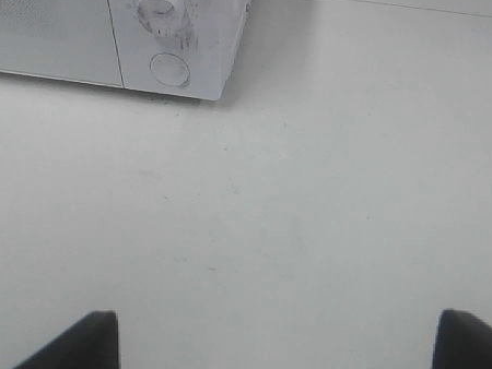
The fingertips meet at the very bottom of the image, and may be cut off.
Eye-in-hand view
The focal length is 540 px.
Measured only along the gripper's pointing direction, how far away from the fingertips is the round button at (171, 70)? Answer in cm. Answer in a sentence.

Projected onto the approach axis, the distance from the fingertips to the round button at (171, 70) comes to 40.8 cm.

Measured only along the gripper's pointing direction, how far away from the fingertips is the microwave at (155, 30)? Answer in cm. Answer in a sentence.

Projected onto the approach axis, the distance from the fingertips to the microwave at (155, 30) comes to 36.9 cm.

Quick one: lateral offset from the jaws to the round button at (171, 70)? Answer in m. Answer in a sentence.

Measured sideways from the fingers, the position of the round button at (171, 70) is 0.089 m to the left.

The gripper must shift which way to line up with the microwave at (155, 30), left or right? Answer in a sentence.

Aligning the TCP with the microwave at (155, 30) requires a shift to the left.

